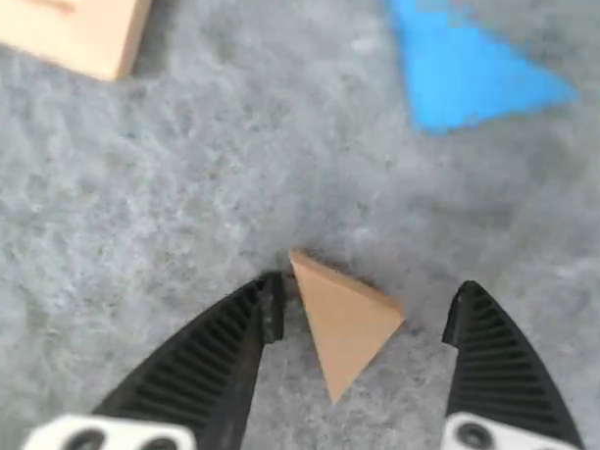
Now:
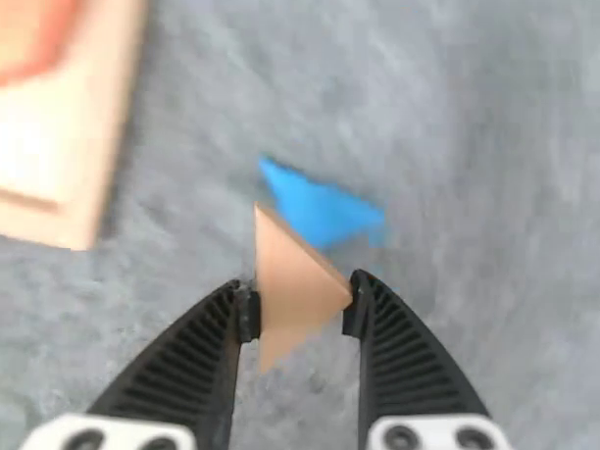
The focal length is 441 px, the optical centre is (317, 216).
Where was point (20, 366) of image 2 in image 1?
[19, 245]
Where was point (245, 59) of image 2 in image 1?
out of view
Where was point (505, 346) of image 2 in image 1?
out of view
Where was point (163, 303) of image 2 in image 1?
[217, 184]
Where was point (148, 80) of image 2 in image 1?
out of view
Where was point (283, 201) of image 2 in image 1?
[418, 41]
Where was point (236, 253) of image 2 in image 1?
[329, 124]
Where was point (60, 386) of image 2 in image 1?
[72, 280]
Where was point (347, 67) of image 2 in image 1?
out of view
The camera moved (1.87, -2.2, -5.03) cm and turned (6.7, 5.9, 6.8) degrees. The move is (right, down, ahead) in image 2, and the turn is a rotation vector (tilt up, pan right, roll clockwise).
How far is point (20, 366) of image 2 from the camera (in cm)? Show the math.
Same point in image 1: (19, 245)
Lens distortion: small
With the camera's turn undone = (19, 245) rotated by (-6.7, -5.9, -6.8) degrees = (-50, 344)
Parallax in x = -50 - 20 = -70 px
Pixels from centre = -50 - 317 = -367 px
Depth = (focal length * move right - pixels from centre * move ahead) / parallax = (441 * 1.87 - (-367) * (-5.03)) / (-70) = (824.67 - 1846.01) / (-70) = -1021.34 / (-70) = 14.6 cm
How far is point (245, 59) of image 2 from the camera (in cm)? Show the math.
Same point in image 1: out of view, so can't triangulate
Depth by eye ≈ 14.1 cm
